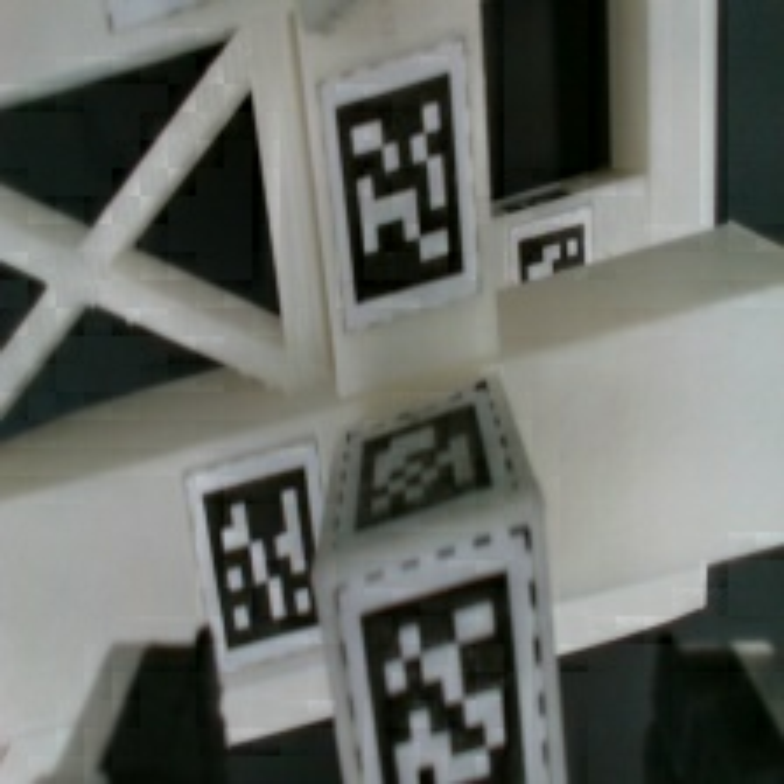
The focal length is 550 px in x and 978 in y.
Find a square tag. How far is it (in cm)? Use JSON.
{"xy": [257, 519], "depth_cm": 11.1}
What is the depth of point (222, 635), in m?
0.12
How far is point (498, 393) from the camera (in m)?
0.10
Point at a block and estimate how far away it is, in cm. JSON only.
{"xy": [432, 568], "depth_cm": 7.6}
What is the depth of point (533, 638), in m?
0.08
